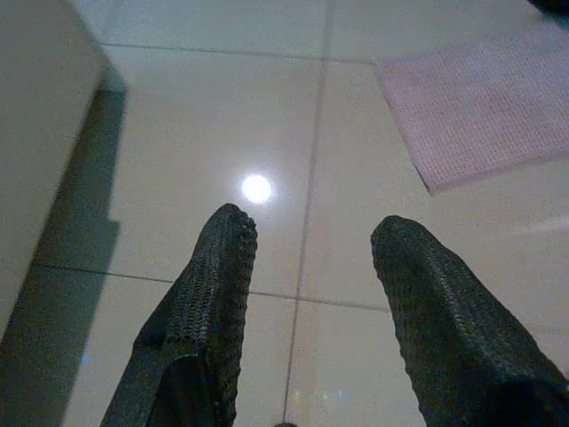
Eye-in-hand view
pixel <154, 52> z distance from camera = 0.869 m
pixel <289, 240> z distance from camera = 0.684 m
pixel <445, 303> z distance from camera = 0.067 m
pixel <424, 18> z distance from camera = 0.862 m
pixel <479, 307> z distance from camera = 0.065 m
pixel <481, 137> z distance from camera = 0.737 m
